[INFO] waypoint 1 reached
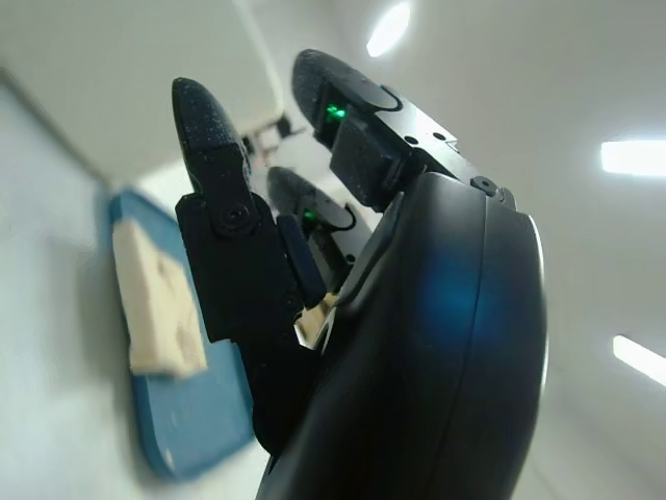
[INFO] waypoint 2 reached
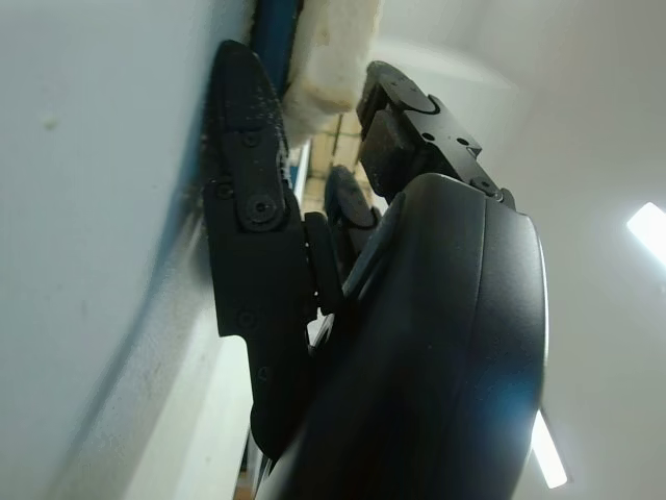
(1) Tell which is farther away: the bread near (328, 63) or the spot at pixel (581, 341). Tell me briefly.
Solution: Looks like the spot at pixel (581, 341).
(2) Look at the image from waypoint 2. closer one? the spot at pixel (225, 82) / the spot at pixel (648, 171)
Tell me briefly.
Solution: Should be the spot at pixel (225, 82).
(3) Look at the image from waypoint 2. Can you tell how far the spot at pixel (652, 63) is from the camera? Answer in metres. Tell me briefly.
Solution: Approximately 1.86 m.
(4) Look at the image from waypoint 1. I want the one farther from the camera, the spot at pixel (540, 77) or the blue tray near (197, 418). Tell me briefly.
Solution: The spot at pixel (540, 77), it's more distant.
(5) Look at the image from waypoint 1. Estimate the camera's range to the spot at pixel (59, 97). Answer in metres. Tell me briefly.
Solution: 0.21 m.
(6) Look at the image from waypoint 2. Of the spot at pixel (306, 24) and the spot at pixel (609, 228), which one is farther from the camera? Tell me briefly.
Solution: The spot at pixel (609, 228) is farther.
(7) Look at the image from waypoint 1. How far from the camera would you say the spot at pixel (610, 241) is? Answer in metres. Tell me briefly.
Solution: Roughly 2.05 m from the viewpoint.
